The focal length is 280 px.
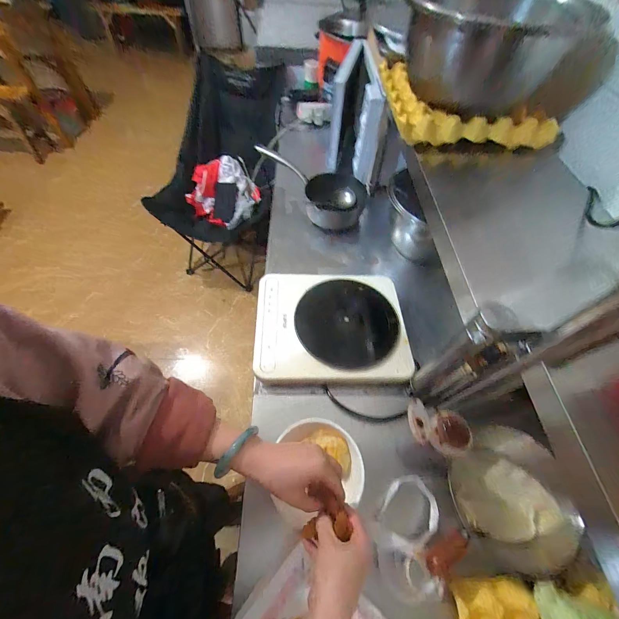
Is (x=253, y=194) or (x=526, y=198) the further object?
(x=253, y=194)

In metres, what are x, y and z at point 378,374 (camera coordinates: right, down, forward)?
(0.131, 0.122, 0.533)

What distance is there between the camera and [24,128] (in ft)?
6.283

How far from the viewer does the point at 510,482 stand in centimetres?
46.3

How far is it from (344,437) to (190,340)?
1122mm

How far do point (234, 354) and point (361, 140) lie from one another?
3.325 ft

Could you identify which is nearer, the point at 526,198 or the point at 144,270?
the point at 526,198

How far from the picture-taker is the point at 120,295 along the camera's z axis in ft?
4.976

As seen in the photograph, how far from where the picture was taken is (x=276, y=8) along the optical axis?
168.1 centimetres

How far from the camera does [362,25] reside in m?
1.000

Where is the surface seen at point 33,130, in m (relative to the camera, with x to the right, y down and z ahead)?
(-1.898, -1.229, 1.940)

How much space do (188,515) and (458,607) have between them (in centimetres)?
39.7

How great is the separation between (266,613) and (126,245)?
70.66 inches

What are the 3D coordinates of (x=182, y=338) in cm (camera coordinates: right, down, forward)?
(-62.3, 14.3, 138.7)

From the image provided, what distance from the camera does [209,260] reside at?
4.858 feet

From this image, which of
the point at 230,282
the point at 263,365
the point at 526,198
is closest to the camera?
the point at 263,365

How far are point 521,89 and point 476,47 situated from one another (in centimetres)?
10.9

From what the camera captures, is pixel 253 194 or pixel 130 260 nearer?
pixel 253 194

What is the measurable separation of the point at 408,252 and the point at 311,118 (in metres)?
0.692

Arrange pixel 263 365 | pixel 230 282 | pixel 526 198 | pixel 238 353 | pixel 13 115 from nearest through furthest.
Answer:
1. pixel 263 365
2. pixel 526 198
3. pixel 238 353
4. pixel 230 282
5. pixel 13 115

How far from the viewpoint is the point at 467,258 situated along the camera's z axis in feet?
2.572

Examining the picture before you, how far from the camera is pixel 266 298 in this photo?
0.607m

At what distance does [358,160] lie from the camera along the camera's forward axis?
875 millimetres
